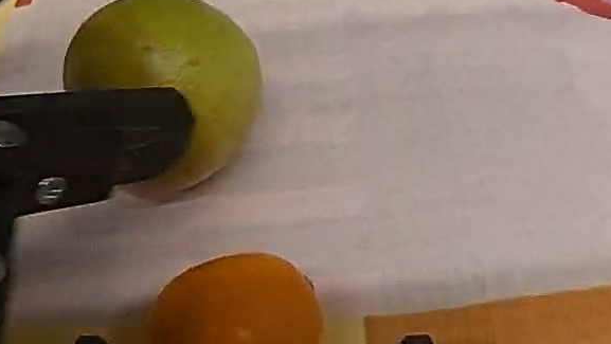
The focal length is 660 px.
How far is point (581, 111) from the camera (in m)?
0.172
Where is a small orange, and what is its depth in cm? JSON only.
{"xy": [233, 327], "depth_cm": 11.8}
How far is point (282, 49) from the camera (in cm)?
20.0
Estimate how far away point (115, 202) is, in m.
0.170
